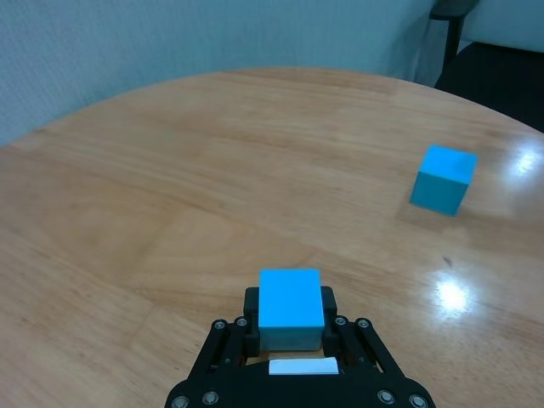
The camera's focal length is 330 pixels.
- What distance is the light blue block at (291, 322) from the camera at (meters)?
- Somewhere near 0.145 m.
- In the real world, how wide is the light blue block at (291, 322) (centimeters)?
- Probably around 2.8 cm.
